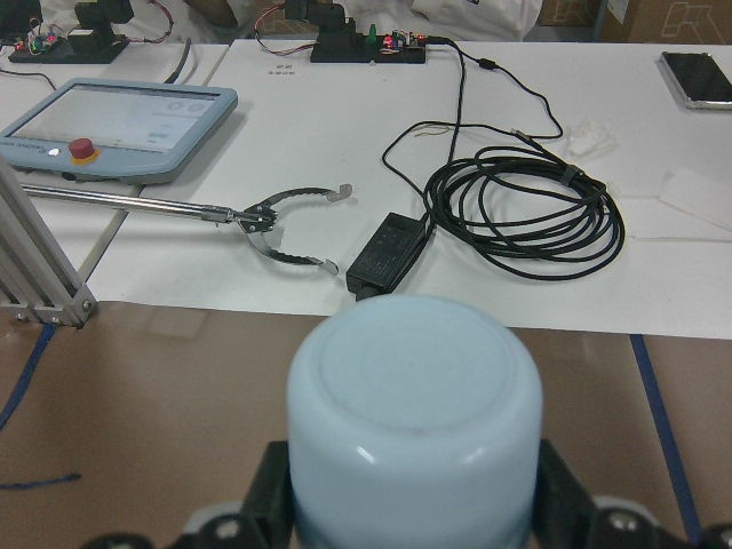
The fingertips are 0.273 meters off the tabletop.
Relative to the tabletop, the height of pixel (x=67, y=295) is 0.112 meters.
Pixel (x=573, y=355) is 0.077 meters above the tabletop.
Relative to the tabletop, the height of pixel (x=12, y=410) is 0.076 meters.
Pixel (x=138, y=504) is 0.076 meters above the tabletop.
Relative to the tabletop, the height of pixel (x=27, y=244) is 0.173 meters.
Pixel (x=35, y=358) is 0.079 meters above the tabletop.
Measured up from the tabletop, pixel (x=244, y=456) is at 0.076 meters.
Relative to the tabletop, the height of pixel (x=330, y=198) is 0.000 meters.
